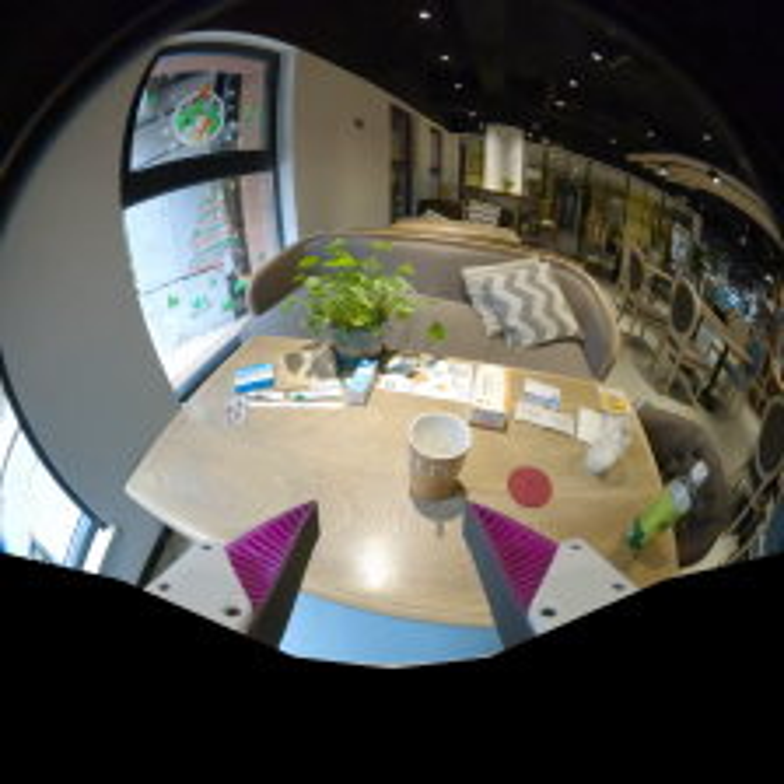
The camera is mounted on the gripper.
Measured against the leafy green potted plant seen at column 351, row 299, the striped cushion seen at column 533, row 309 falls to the right in the image.
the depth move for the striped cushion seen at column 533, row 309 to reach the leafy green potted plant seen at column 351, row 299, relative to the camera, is closer
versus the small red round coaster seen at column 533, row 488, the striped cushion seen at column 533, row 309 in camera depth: farther
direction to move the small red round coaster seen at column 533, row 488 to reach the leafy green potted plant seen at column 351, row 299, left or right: left
